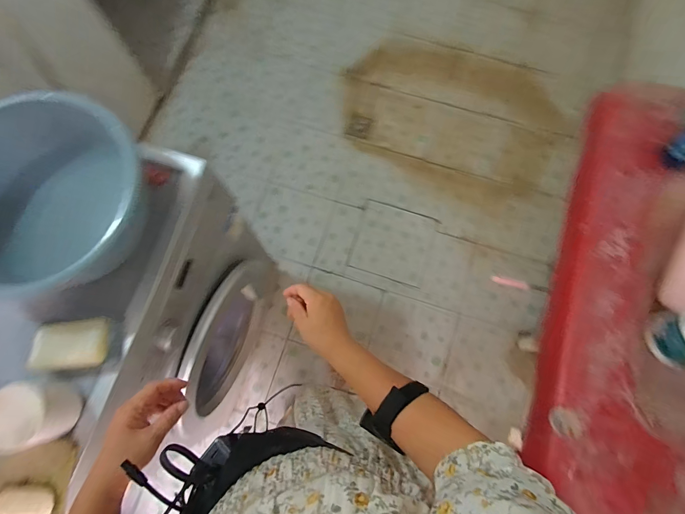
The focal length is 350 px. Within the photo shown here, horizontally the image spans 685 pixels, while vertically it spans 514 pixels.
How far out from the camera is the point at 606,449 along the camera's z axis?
52.5cm

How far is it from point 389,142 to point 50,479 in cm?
145.8

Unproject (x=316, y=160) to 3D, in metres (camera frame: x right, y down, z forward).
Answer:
(-0.115, -0.409, 1.502)

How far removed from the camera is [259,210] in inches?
55.98

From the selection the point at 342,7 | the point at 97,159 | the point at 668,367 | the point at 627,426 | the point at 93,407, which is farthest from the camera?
the point at 342,7

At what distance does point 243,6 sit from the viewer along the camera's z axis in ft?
5.509

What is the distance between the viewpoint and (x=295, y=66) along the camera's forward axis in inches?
62.76

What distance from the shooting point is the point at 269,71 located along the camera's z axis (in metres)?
1.569

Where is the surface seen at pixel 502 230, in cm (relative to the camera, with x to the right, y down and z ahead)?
(64.6, -10.7, 145.0)

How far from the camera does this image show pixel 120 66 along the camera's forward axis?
50.75 inches

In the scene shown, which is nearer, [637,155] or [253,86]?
[637,155]

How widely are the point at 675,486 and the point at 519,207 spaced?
1.110 meters

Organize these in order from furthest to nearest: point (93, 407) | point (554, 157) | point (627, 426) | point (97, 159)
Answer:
point (554, 157), point (97, 159), point (627, 426), point (93, 407)

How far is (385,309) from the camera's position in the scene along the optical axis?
136.9cm

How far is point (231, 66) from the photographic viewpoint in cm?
153.1

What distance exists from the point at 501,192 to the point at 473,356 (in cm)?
67.8

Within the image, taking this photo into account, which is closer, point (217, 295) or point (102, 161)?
point (102, 161)

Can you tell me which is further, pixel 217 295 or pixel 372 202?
pixel 372 202

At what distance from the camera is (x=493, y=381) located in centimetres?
128.4

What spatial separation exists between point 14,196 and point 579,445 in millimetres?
940

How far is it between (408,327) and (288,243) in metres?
0.574

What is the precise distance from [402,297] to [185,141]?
1.111m

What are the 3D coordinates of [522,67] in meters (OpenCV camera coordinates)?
(0.768, -0.806, 1.557)
